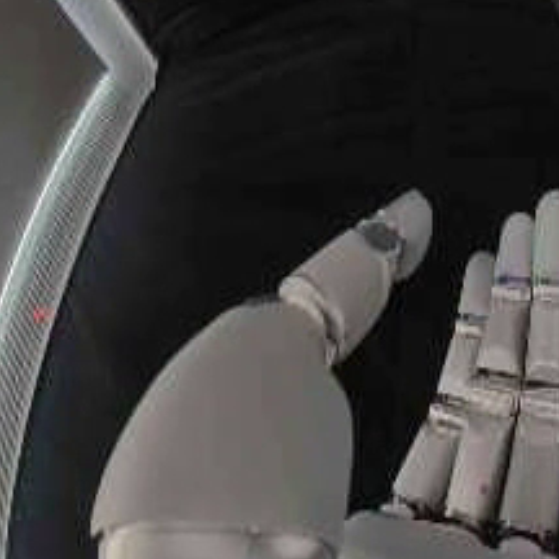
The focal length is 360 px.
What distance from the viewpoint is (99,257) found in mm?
1260

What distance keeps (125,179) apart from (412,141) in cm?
114.9

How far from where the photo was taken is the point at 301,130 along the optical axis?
948 millimetres

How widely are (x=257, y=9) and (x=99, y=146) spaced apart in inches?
32.70

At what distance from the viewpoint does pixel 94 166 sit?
1465mm

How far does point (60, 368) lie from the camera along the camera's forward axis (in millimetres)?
1138

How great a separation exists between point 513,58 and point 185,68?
141.1 centimetres

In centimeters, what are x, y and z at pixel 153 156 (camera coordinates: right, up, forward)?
(-50.0, 38.2, 134.5)

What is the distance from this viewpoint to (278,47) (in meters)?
1.226

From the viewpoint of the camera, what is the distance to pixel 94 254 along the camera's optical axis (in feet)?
4.242

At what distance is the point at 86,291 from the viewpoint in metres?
1.219

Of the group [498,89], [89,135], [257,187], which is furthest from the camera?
[89,135]

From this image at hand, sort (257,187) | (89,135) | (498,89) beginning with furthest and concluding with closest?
(89,135)
(257,187)
(498,89)

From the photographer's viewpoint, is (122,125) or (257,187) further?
(122,125)

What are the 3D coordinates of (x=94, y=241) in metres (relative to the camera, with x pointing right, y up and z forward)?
(-0.741, 0.126, 1.339)

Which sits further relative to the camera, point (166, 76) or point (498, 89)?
point (166, 76)

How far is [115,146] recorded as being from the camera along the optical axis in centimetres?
155.5

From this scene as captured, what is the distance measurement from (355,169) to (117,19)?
4.641 feet

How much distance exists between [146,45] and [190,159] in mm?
860

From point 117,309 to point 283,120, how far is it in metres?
0.671

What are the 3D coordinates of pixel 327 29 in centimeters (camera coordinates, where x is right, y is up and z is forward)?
(13.4, 70.0, 112.4)

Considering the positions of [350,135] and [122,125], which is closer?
[350,135]

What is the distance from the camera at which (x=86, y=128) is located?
4.706ft
